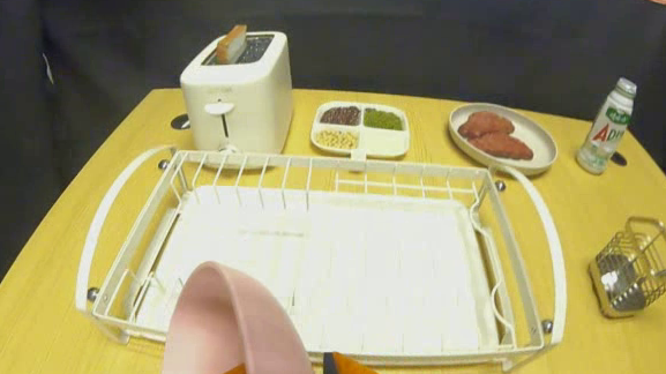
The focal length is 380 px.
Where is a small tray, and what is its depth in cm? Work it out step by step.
Location: (378, 141)
Endpoints: (312, 125), (409, 136)
Apparent size = √((409 - 312)² + (136 - 125)²) = 98 px
Physical size ≈ 16.3 cm
Depth = focal length · physical size / apparent size = 380 · 16.3 / 98 = 63.2 cm
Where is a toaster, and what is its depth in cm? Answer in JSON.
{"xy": [239, 89], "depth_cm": 43.3}
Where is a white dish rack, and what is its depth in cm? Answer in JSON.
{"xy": [372, 239], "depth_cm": 43.3}
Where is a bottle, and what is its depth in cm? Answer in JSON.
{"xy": [613, 118], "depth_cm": 45.9}
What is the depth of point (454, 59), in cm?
69.7
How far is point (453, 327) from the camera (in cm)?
33.6
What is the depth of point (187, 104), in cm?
46.4
